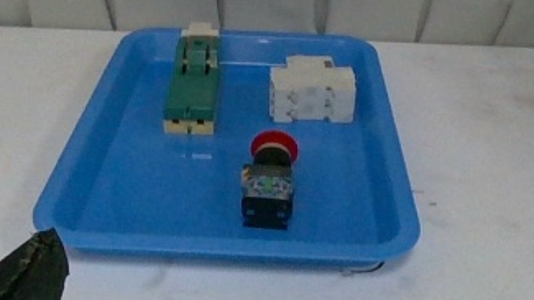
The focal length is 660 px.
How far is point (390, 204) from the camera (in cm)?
47.5
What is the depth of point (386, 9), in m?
0.71
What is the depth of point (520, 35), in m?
0.72
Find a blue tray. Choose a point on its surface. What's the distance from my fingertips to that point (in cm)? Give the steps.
Where the fingertips would meet: at (318, 239), depth ≈ 10.2 cm
Blue tray: at (132, 209), depth ≈ 49.8 cm
Ahead = object depth - fingertip depth = 49.8 - 10.2 = 39.6 cm
Right of the fingertips ≈ -10.6 cm
Down from the fingertips ≈ 6.1 cm
Straight-line distance = sqrt(ahead^2 + right^2 + down^2) = sqrt(39.6^2 + (-10.6)^2 + 6.1^2) = 41.4 cm
